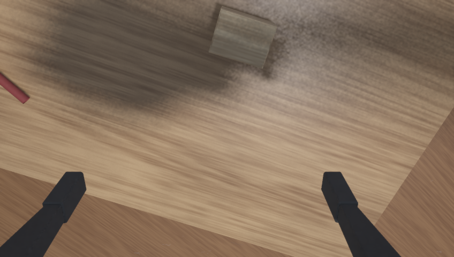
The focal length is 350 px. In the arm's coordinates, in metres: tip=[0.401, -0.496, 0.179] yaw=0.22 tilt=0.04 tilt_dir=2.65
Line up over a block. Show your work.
Block: at (242, 37)
Where the gripper would land: (217, 92)
Gap right in the image ≈ 0.016 m
Gap up in the image ≈ 0.040 m
Image right, in the arm's axes = (cos(yaw), sin(yaw)) = (cos(0.22), sin(0.22)) = (0.976, 0.218)
Image up, in the arm's axes = (-sin(yaw), cos(yaw)) = (-0.218, 0.976)
Move = gap right × image right + gap up × image up = 0.016 × (0.976, 0.218) + 0.040 × (-0.218, 0.976) = (0.007, 0.043) m
Target = tip + move = (0.401, -0.496) + (0.007, 0.043) = (0.408, -0.453) m
Distance to move = √(0.007² + 0.043²) = 0.044 m
Lined up already (within 0.02 m)? 0.044 ≥ 0.02, so no
